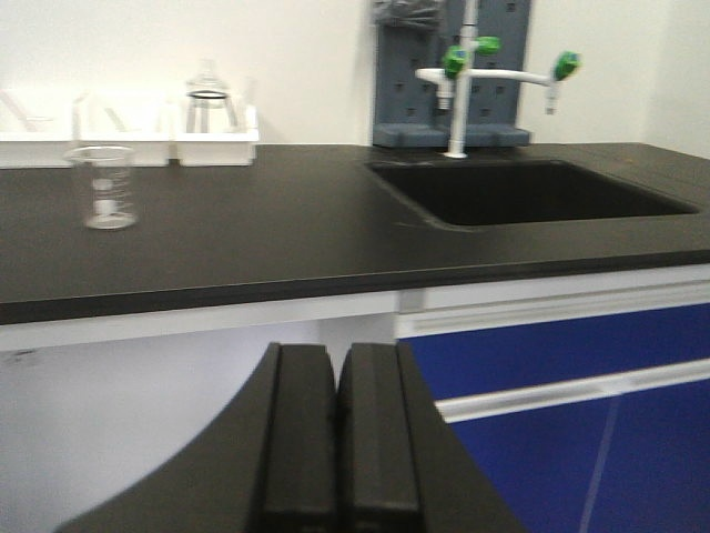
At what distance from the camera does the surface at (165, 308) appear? About 568 millimeters.
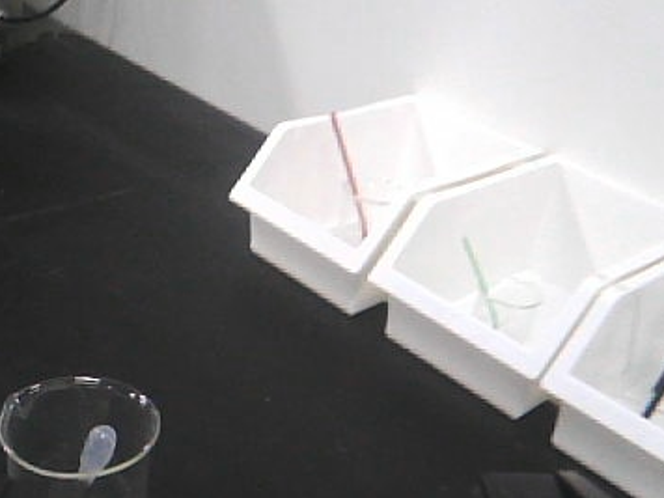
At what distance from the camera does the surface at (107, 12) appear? About 1230 millimeters.
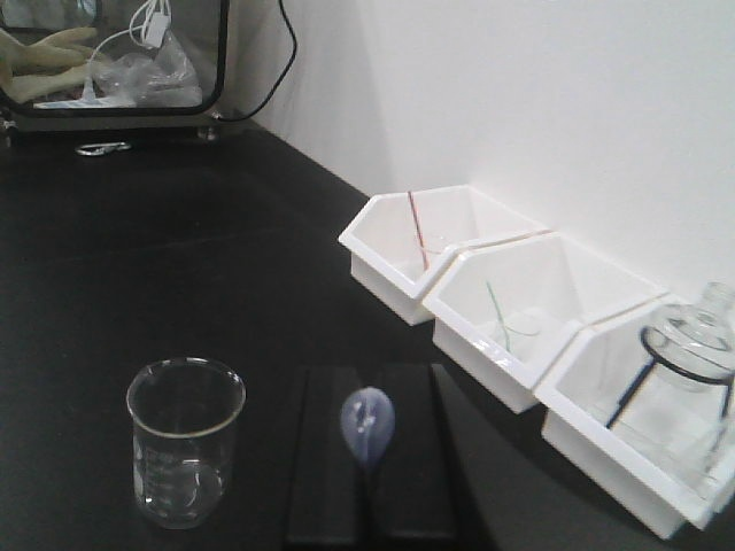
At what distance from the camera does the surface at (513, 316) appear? About 726 millimeters.
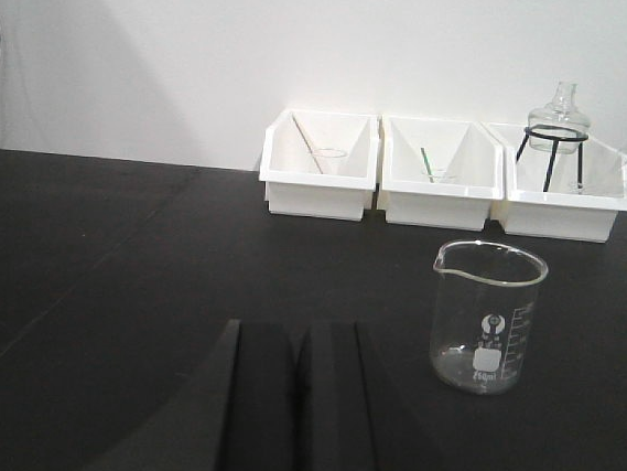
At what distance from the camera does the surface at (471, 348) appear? About 397 millimeters.
